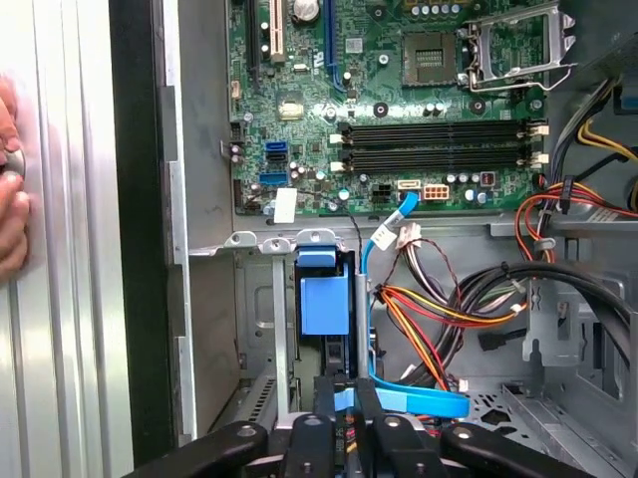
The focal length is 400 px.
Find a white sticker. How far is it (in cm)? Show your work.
Pixel: (286, 194)
Opposite edges: (283, 222), (287, 188)
Apparent size = √((287 - 283)² + (222 - 188)²) = 34 px
Real size ≈ 2.3 cm
Distance from the camera = focal length × real size / apparent size = 400 × 2.3 / 34 = 27.1 cm
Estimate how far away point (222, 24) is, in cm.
31.1
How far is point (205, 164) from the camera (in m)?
0.272
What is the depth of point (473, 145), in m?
0.305
